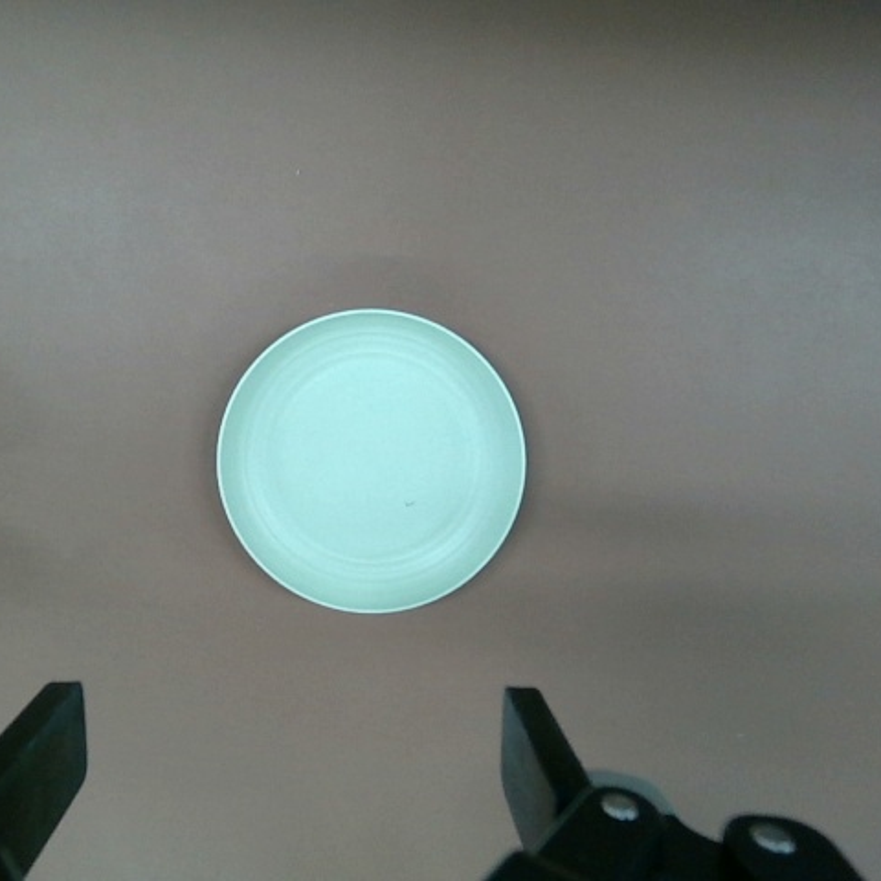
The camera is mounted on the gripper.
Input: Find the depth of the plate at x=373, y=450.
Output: approx. 21.4 inches
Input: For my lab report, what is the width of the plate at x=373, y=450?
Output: approx. 9.0 inches
